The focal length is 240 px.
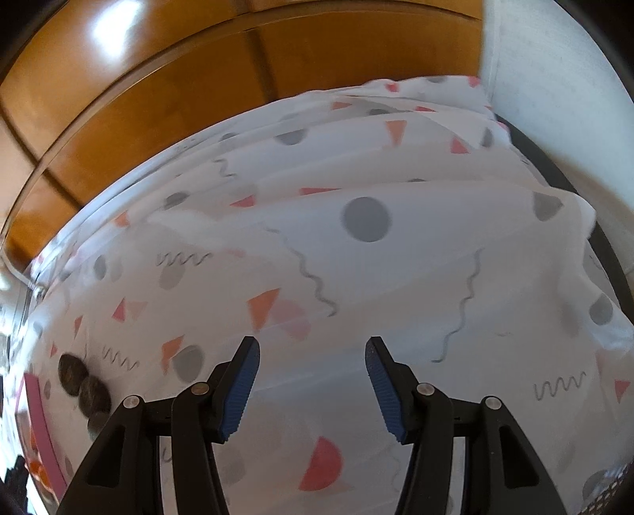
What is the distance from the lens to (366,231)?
15.4 centimetres

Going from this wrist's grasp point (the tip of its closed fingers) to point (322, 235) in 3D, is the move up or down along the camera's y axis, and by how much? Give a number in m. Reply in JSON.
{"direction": "up", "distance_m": 0.065}

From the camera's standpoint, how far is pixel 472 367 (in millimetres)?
122

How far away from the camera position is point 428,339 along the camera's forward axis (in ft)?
0.449

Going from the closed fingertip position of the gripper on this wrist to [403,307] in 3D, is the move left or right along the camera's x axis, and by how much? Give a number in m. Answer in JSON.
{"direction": "right", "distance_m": 0.058}

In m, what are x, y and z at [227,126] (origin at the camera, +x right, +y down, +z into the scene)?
(-0.113, -0.202, 0.269)

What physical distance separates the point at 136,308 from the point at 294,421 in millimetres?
181

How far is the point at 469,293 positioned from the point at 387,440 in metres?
0.109

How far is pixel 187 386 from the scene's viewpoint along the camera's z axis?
0.149 m

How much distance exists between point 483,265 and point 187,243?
24.9cm

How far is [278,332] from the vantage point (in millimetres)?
157

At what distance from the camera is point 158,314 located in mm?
182

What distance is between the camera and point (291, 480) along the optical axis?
0.364ft

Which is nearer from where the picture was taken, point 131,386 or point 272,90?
point 131,386

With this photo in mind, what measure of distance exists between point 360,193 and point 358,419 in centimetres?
13.8

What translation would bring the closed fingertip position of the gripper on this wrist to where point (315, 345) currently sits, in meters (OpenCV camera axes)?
(0.001, 0.007, 0.020)

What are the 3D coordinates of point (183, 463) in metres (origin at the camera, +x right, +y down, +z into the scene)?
(-0.029, 0.043, 0.038)

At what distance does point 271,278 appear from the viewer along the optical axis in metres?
0.177

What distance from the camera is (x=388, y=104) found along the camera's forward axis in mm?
217

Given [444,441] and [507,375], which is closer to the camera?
[444,441]

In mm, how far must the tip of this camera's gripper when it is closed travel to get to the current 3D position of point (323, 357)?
22

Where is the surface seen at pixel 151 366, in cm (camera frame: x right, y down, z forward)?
(-13.4, 7.5, 16.1)

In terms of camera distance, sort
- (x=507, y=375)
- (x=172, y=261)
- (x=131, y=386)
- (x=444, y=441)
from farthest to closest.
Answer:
(x=172, y=261) > (x=131, y=386) > (x=507, y=375) > (x=444, y=441)

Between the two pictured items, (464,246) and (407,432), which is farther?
(464,246)

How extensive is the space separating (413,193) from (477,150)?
0.509 ft

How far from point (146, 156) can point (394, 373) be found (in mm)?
398

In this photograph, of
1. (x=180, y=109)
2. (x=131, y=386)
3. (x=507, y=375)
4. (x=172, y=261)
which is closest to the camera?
(x=507, y=375)
